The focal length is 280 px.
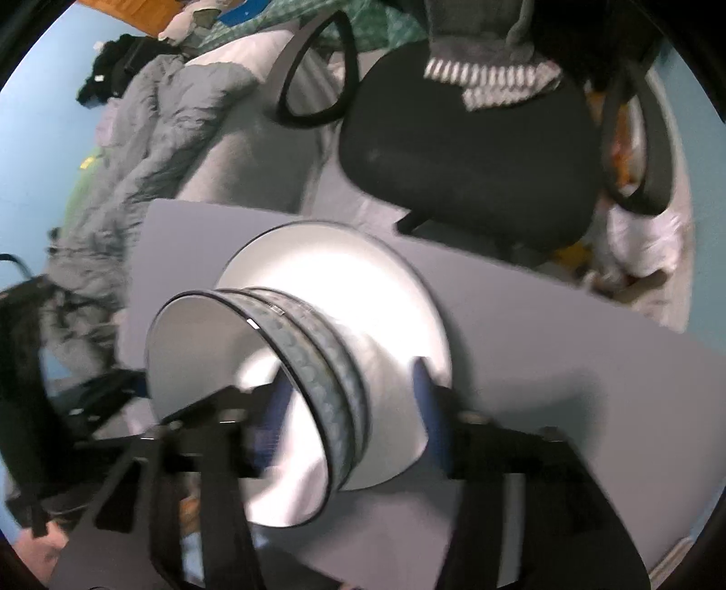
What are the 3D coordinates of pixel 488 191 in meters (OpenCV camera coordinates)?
(0.197, -0.150, 0.352)

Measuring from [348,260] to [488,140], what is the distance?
1.196 ft

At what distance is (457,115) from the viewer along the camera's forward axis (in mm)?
364

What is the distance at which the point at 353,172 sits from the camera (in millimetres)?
450

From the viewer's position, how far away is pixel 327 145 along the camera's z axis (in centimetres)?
95.1

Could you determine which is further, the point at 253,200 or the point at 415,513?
the point at 253,200

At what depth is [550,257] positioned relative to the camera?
620 mm

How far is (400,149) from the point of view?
400 mm

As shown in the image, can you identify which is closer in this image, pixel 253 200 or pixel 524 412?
pixel 524 412

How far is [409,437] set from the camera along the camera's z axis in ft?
0.425

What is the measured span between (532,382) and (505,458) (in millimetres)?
114

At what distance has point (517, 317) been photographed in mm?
153

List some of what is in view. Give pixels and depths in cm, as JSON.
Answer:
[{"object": "black office chair", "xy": [477, 173], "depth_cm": 35.7}, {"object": "bowls", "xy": [254, 366], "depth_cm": 14.5}, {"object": "grey striped cloth", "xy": [495, 77], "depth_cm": 31.7}, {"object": "table", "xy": [567, 363], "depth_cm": 13.8}, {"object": "plate", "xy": [363, 291], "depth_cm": 14.7}]

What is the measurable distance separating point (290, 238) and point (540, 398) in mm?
190

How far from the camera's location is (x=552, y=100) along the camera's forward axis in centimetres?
29.2

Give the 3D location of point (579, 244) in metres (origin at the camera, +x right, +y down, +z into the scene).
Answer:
(0.526, -0.115, 0.482)

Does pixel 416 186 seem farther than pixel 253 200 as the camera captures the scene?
No

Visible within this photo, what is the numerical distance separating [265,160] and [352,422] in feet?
2.756
